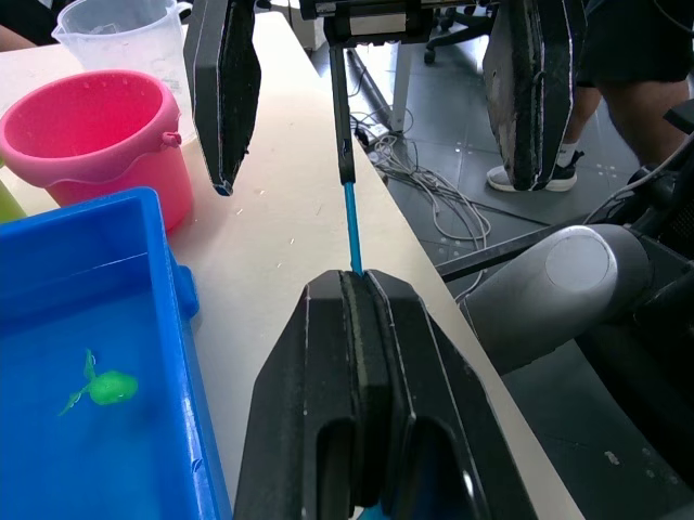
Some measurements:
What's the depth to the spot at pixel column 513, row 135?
0.098 m
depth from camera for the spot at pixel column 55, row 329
0.273 m
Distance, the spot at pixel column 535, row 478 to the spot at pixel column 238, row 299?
0.210 m
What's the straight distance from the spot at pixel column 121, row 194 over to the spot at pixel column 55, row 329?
0.101 m
